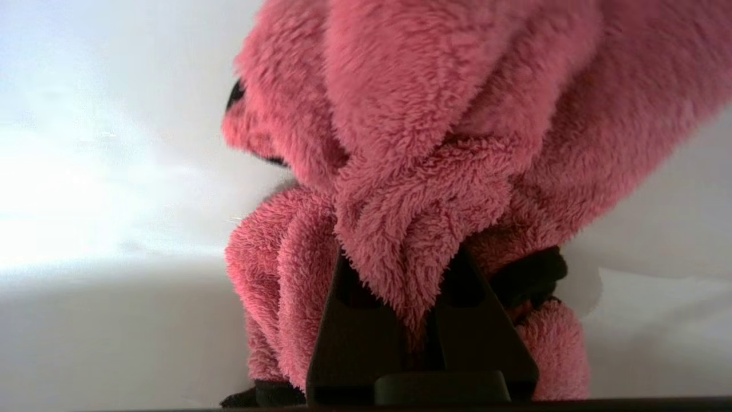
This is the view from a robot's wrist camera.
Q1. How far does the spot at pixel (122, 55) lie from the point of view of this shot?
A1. 12.4 cm

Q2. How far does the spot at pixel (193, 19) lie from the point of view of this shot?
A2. 11.6 cm

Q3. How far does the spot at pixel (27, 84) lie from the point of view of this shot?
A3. 13.2 cm

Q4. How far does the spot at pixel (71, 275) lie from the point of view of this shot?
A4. 16.4 cm

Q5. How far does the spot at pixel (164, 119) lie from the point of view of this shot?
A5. 13.3 cm

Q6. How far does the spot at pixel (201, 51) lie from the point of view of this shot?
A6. 12.0 cm

